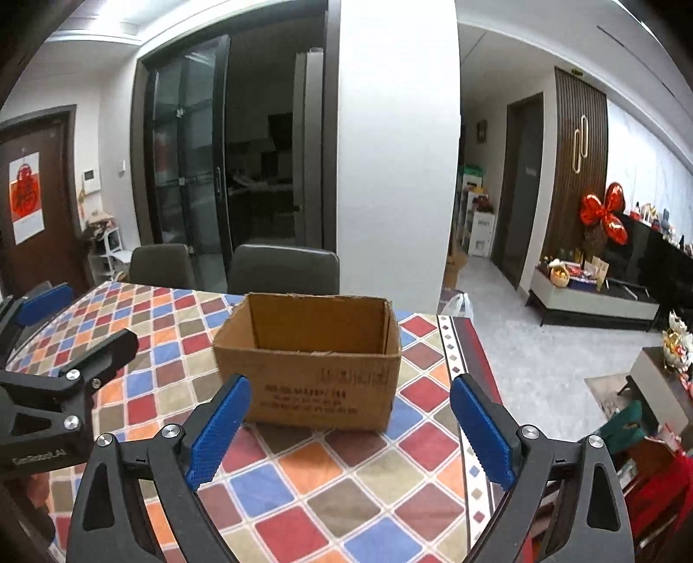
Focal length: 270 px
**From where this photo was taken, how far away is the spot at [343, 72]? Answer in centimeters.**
~94.2 centimeters.

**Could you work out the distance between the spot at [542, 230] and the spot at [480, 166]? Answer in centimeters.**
~198.9 centimeters.

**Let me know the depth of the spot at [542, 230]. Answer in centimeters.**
~185.7 centimeters.

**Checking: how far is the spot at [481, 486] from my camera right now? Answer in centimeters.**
~26.0 centimeters.

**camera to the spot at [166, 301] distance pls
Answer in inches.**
~26.4 inches.

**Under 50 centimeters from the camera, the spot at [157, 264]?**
No.

